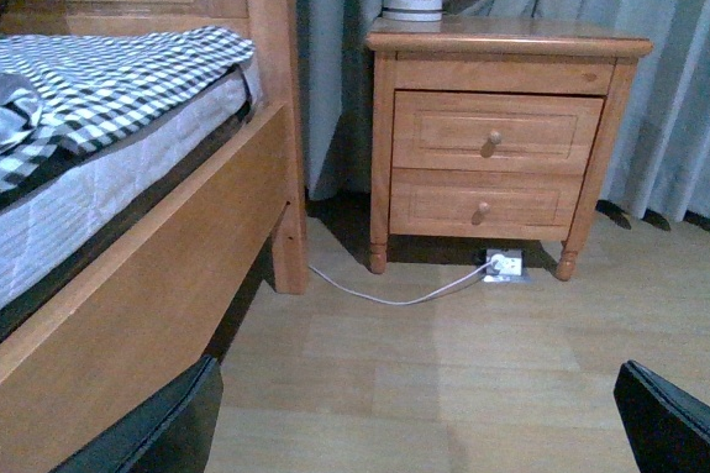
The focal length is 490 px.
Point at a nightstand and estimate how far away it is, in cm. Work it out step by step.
Location: (498, 113)
Opposite edges: (373, 142), (610, 152)
Span in the image = √((610 - 373)² + (152 - 142)²) = 237 px
Actual span ≈ 44.0 cm
Depth = focal length × actual span / span in the image = 490 × 44.0 / 237 = 91.0 cm
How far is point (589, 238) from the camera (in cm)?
124.7
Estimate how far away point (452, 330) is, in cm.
92.7
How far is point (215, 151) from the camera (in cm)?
60.9
